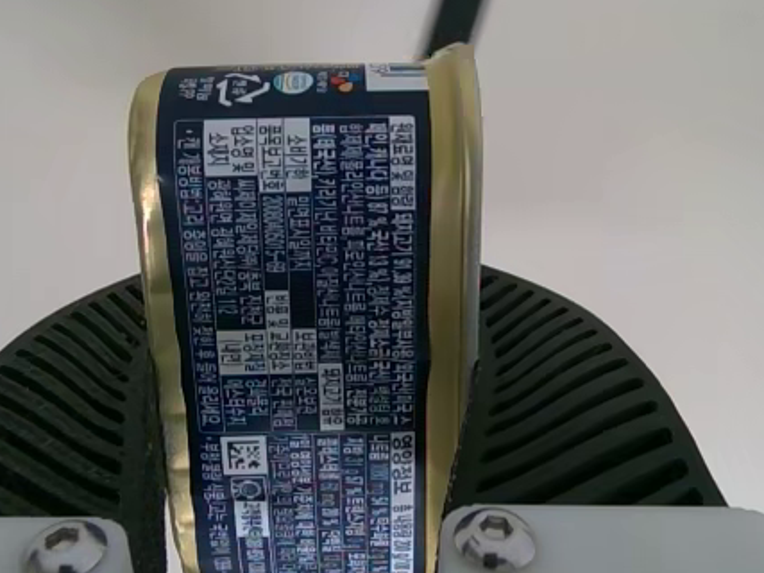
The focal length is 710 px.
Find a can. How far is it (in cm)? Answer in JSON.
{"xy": [308, 194], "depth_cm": 9.2}
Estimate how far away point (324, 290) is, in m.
0.10
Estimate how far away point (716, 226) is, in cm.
32.0
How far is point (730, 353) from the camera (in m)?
0.33
